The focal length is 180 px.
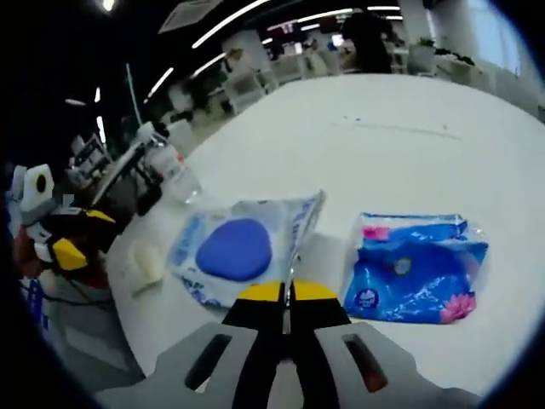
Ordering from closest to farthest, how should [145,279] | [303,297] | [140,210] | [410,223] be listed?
[303,297] < [410,223] < [145,279] < [140,210]

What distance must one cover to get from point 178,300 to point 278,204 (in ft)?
0.594

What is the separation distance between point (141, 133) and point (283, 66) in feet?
9.174

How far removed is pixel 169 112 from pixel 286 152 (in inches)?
180.55

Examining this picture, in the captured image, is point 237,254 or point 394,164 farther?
point 394,164

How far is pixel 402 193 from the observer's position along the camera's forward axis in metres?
0.179

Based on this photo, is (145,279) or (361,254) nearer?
(361,254)

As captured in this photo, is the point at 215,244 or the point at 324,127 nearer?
the point at 215,244

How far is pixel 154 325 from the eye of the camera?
6.23 inches

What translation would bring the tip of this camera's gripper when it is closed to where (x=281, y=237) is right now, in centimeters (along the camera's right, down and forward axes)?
(-1.0, -2.1, 3.6)

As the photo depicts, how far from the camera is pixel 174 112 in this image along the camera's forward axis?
3.477m

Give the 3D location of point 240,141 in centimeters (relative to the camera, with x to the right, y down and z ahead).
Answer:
(-10.2, -15.1, 44.5)

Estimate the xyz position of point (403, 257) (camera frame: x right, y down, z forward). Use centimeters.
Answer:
(9.9, 4.6, 11.6)

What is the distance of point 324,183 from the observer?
23.7cm

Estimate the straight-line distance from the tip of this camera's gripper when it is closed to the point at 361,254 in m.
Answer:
0.060

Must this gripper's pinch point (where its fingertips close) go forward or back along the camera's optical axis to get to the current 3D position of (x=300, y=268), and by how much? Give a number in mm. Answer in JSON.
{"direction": "forward", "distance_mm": 40}

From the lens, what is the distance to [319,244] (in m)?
0.179

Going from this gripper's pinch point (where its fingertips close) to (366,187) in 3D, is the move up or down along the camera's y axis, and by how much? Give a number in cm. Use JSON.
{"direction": "up", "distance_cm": 7.1}

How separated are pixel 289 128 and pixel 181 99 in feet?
14.685

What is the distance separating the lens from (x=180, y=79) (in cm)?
317.4

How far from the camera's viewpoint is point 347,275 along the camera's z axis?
13.8cm

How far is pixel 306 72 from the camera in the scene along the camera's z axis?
2.272 meters

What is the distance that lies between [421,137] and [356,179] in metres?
0.168

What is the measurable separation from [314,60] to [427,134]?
278.2 cm

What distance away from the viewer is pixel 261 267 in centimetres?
15.0

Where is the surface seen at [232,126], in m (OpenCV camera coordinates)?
(-0.167, -0.261, 0.589)

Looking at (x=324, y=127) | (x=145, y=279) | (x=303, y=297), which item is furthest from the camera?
(x=324, y=127)
